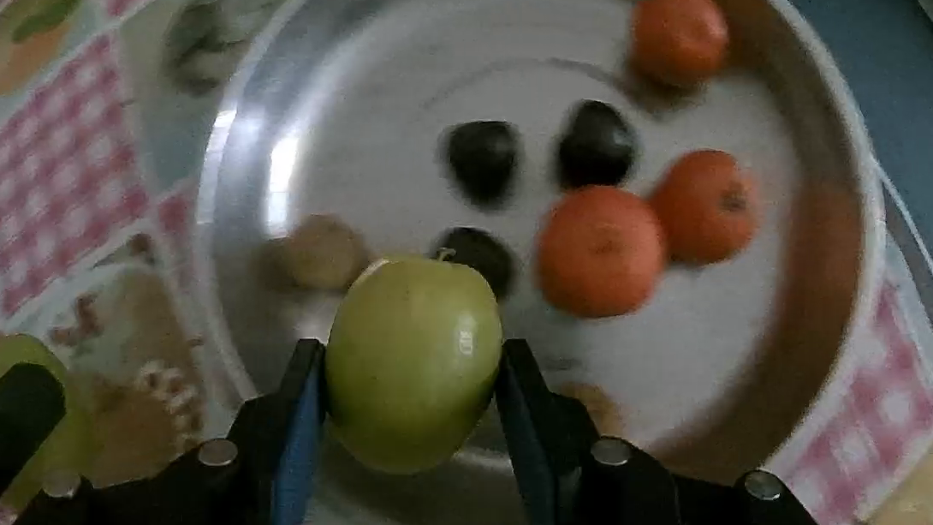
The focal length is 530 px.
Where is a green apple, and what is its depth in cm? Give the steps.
Location: (416, 336)
Edges: (327, 346), (492, 384)
Apparent span = √((492 − 327)² + (384 − 346)²) = 169 px
True span ≈ 3.5 cm
Distance from the camera = focal length × true span ÷ apparent span = 530 × 3.5 ÷ 169 = 11.0 cm
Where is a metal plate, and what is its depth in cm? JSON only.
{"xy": [496, 8], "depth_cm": 19.8}
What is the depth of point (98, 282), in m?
0.211
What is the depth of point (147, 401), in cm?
19.3
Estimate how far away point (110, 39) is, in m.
0.246
